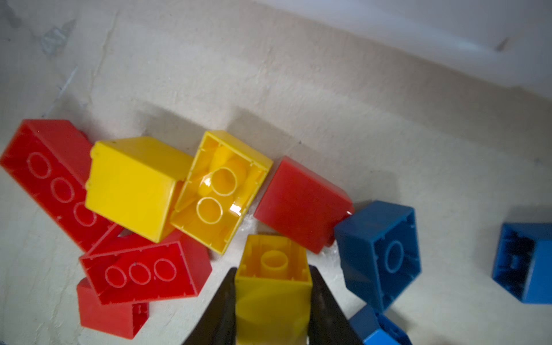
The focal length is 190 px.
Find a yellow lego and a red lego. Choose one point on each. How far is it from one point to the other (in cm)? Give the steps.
Yellow lego: pixel (139, 171), depth: about 8.5 cm
Red lego: pixel (303, 205), depth: about 9.5 cm
Difference across the image: about 7.6 cm
Depth difference = 9.5 - 8.5 = 1.0 cm
Distance = sqrt(difference across the image^2 + depth difference^2) = sqrt(7.6^2 + 1.0^2) = 7.7 cm
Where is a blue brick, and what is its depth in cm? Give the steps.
Position in the image: (376, 237)
Edge pixels: (340, 261), (419, 251)
Size in pixels = sqrt((419 - 340)^2 + (261 - 251)^2) = 80 px
Real size: about 3.6 cm
Distance from the camera = focal length * real size / size in pixels = 190 * 3.6 / 80 = 8.6 cm
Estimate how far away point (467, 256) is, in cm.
10.7
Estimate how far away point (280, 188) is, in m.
0.10
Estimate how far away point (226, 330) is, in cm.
6.8
